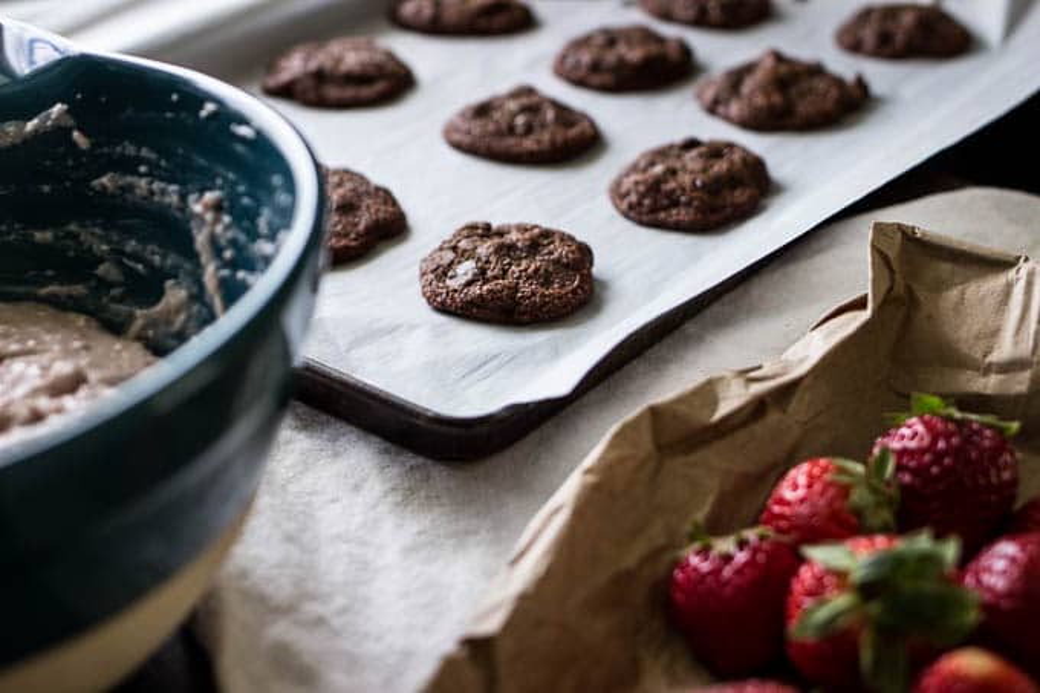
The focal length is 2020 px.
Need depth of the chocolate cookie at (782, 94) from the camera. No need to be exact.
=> 75 cm
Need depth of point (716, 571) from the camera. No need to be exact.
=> 46 cm
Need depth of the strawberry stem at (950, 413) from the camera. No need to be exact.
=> 49 cm
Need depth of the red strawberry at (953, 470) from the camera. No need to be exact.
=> 48 cm
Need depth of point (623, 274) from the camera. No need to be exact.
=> 65 cm
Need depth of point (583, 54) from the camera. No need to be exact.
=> 79 cm
